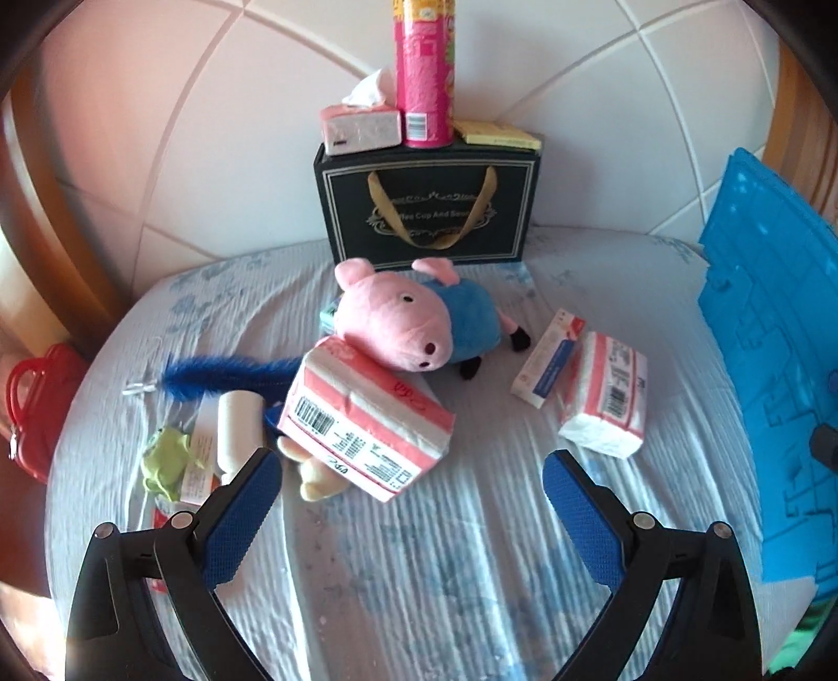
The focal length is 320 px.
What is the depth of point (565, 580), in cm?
21.9
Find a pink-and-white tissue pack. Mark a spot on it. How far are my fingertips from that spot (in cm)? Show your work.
Where the fingertips would meet: at (412, 442), depth ≈ 13.1 cm
Pink-and-white tissue pack: at (359, 417), depth ≈ 21.8 cm
Ahead = object depth − fingertip depth = 21.8 − 13.1 = 8.7 cm
Right of the fingertips ≈ -3.7 cm
Down from the fingertips ≈ 0.6 cm
Straight-line distance = √(ahead² + right² + down²) = √(8.7² + (-3.7)² + 0.6²) = 9.5 cm
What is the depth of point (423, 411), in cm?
23.1
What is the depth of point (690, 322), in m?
0.395
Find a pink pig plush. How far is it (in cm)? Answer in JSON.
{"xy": [408, 325], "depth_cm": 22.6}
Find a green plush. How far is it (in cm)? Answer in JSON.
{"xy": [167, 454], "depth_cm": 24.9}
